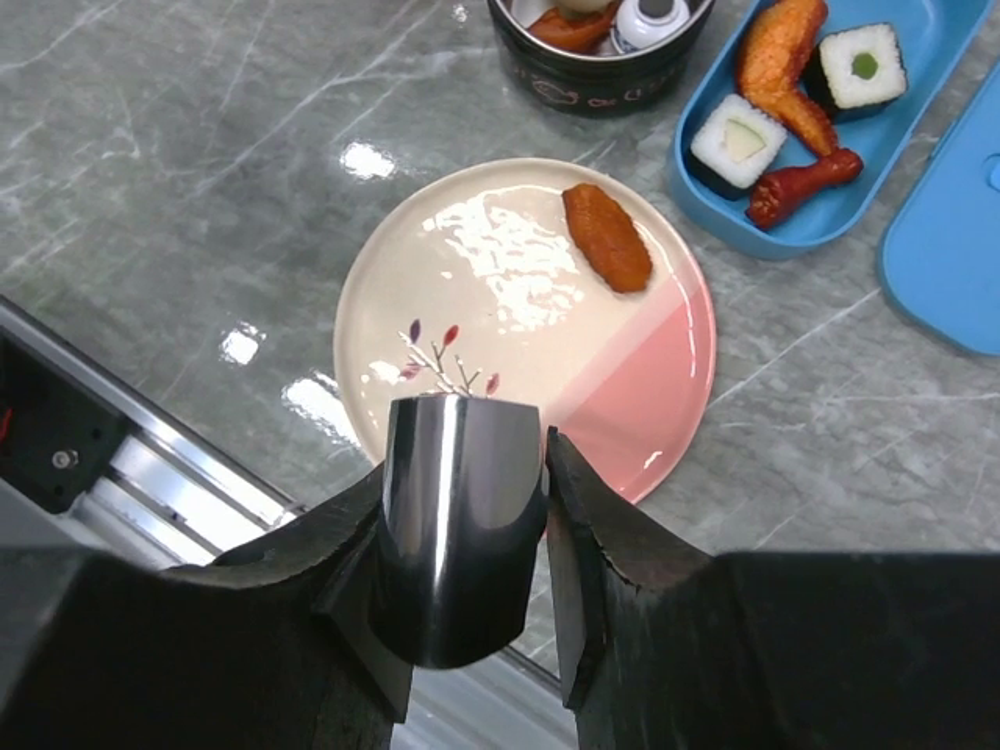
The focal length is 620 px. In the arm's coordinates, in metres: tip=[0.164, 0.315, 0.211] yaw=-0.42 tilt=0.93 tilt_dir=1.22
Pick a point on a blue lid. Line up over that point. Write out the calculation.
Blue lid: at (942, 241)
Where the gripper would land: (489, 447)
Error right in the picture ≈ 0.220 m
Error up in the picture ≈ 0.098 m
Picture right, in the arm's axes = (cos(yaw), sin(yaw)) = (cos(-0.42), sin(-0.42)) = (0.913, -0.408)
Picture up, in the arm's axes = (-sin(yaw), cos(yaw)) = (0.408, 0.913)
Move = error right · picture right + error up · picture up = 0.220 · (0.913, -0.408) + 0.098 · (0.408, 0.913) = (0.241, 0.000) m
Goal = tip + move = (0.164, 0.315) + (0.241, 0.000) = (0.405, 0.315) m
Distance to move = √(0.241² + 0.000²) = 0.241 m
Lined up before the move (within 0.02 m)? 0.241 ≥ 0.02, so no
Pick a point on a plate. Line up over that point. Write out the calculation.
Plate: at (474, 296)
Where the gripper would land: (489, 447)
Error right in the picture ≈ -0.036 m
Error up in the picture ≈ 0.071 m
Picture right, in the arm's axes = (cos(yaw), sin(yaw)) = (cos(-0.42), sin(-0.42)) = (0.913, -0.408)
Picture up, in the arm's axes = (-sin(yaw), cos(yaw)) = (0.408, 0.913)
Move = error right · picture right + error up · picture up = -0.036 · (0.913, -0.408) + 0.071 · (0.408, 0.913) = (-0.004, 0.080) m
Goal = tip + move = (0.164, 0.315) + (-0.004, 0.080) = (0.160, 0.395) m
Distance to move = √((-0.004)² + 0.080²) = 0.080 m
Lined up before the move (within 0.02 m)? 0.080 ≥ 0.02, so no
